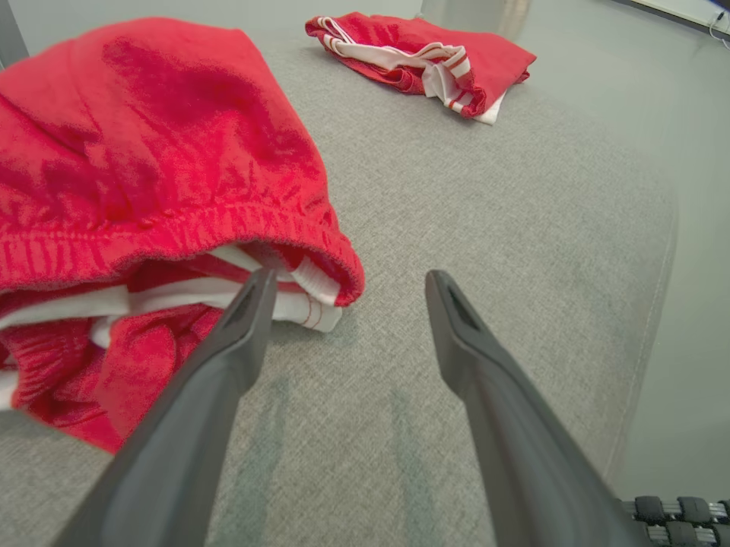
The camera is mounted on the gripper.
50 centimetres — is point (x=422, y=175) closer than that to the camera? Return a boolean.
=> True
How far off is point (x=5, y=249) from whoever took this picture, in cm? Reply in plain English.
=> Point (x=5, y=249) appears at a camera distance of 8.4 centimetres.
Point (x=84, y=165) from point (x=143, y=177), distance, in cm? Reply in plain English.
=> As the crow flies, point (x=84, y=165) to point (x=143, y=177) is 1.5 centimetres.
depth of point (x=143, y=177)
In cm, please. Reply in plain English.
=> In camera coordinates, point (x=143, y=177) has a depth of 10.1 centimetres.
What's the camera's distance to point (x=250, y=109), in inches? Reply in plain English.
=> Point (x=250, y=109) has a depth from the camera of 4.7 inches.
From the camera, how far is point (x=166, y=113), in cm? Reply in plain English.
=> Relative to the camera, point (x=166, y=113) sits at a depth of 11.0 centimetres.
